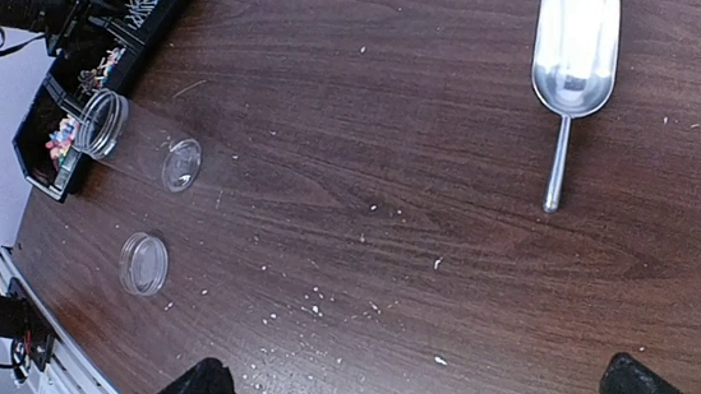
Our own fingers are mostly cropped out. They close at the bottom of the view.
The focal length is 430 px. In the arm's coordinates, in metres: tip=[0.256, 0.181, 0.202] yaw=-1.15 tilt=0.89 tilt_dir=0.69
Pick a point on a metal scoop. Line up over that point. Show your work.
Metal scoop: pixel (575, 32)
Where the gripper would land: (508, 355)
Gap right in the picture ≈ 0.074 m
Gap up in the picture ≈ 0.200 m
Picture right, in the arm's axes = (cos(yaw), sin(yaw)) = (cos(-1.15), sin(-1.15)) = (0.408, -0.913)
Picture up, in the arm's axes = (-sin(yaw), cos(yaw)) = (0.913, 0.408)
Move = gap right * picture right + gap up * picture up = 0.074 * (0.408, -0.913) + 0.200 * (0.913, 0.408) = (0.213, 0.014) m
Goal = tip + move = (0.256, 0.181) + (0.213, 0.014) = (0.469, 0.195) m
Distance to move = sqrt(0.213^2 + 0.014^2) = 0.213 m
Already lined up (within 0.02 m)? 0.213 >= 0.02, so no
